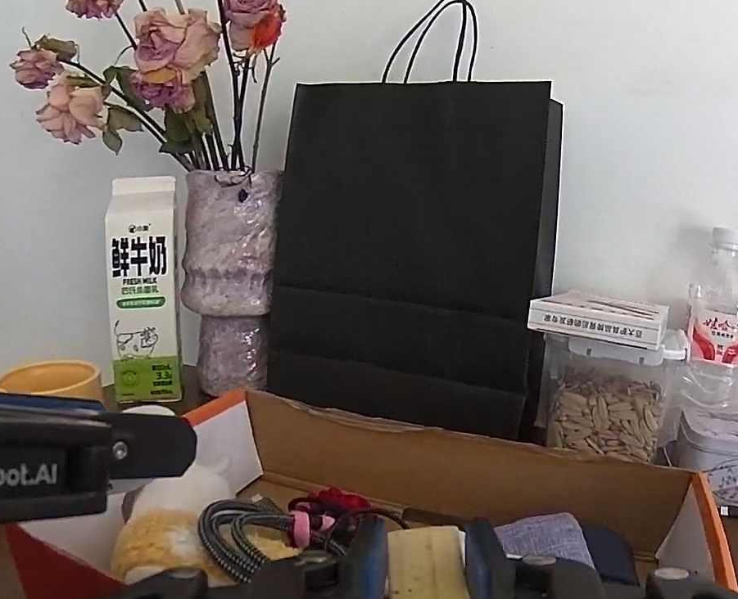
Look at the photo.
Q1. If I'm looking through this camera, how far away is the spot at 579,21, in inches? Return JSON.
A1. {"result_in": 21.6}

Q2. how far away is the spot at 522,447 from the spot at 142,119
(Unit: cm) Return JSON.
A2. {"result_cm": 49.9}

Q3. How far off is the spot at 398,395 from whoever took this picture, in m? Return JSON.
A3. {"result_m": 0.551}

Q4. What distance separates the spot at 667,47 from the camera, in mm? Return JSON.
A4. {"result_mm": 517}

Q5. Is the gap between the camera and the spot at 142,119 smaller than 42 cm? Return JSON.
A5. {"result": false}

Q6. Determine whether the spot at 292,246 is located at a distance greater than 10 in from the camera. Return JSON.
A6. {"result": true}

